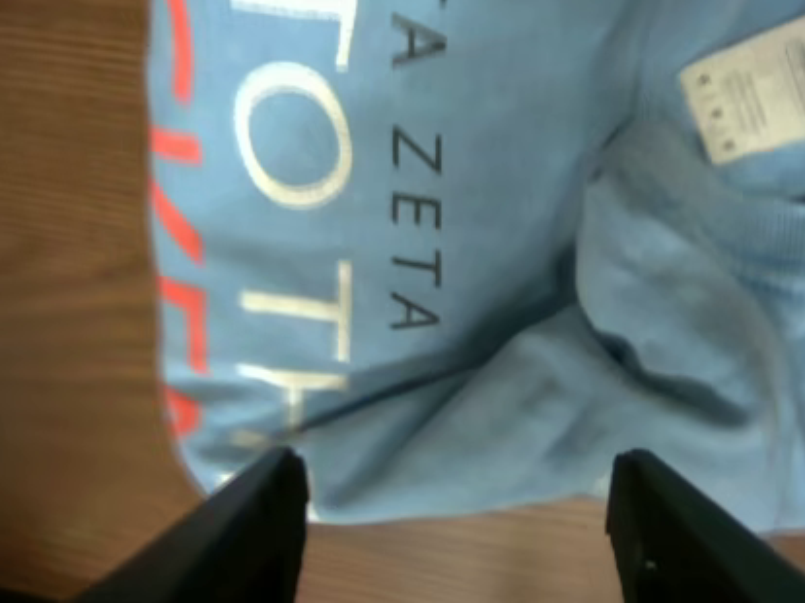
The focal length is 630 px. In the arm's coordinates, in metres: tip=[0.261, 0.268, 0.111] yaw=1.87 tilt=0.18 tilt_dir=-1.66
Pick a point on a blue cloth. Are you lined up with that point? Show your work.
Blue cloth: pixel (490, 298)
Spot straight below the gripper: (511, 268)
Error right in the image ≈ -0.005 m
Error up in the image ≈ -0.009 m
Image right, in the arm's axes = (cos(yaw), sin(yaw)) = (cos(1.87), sin(1.87)) = (-0.295, 0.956)
Image up, in the arm's axes = (-sin(yaw), cos(yaw)) = (-0.956, -0.295)
Move = error right × image right + error up × image up = -0.005 × (-0.295, 0.956) + (-0.009) × (-0.956, -0.295) = (0.010, -0.002) m
Goal = tip + move = (0.261, 0.268) + (0.010, -0.002) = (0.271, 0.266) m
Distance to move = √(0.010² + (-0.002)²) = 0.010 m
Lined up (within 0.02 m)? 0.010 < 0.02, so yes
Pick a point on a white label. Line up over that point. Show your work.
White label: pixel (780, 88)
Spot straight below the gripper: (511, 268)
Error right in the image ≈ 0.061 m
Error up in the image ≈ 0.050 m
Image right, in the arm's axes = (cos(yaw), sin(yaw)) = (cos(1.87), sin(1.87)) = (-0.295, 0.956)
Image up, in the arm's axes = (-sin(yaw), cos(yaw)) = (-0.956, -0.295)
Move = error right × image right + error up × image up = 0.061 × (-0.295, 0.956) + 0.050 × (-0.956, -0.295) = (-0.066, 0.044) m
Goal = tip + move = (0.261, 0.268) + (-0.066, 0.044) = (0.195, 0.312) m
Distance to move = √((-0.066)² + 0.044²) = 0.079 m
Lined up before moving (within 0.02 m)? 0.079 ≥ 0.02, so no
